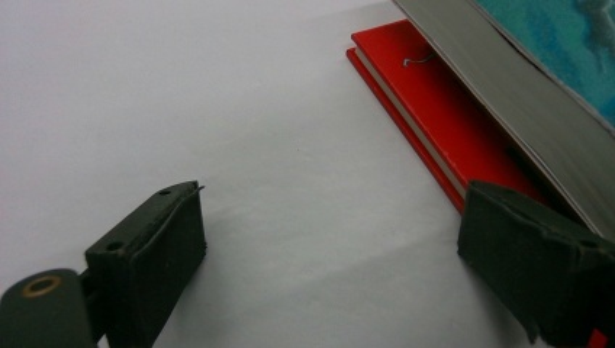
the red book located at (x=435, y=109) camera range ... 11.2 centimeters
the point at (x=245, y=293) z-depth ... 9.2 centimeters
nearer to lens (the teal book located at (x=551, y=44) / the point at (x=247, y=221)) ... The teal book located at (x=551, y=44)
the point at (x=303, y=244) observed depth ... 10.0 centimeters
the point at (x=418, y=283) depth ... 9.5 centimeters
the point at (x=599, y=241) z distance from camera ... 5.8 centimeters
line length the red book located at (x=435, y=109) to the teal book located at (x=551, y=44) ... 3.9 centimeters
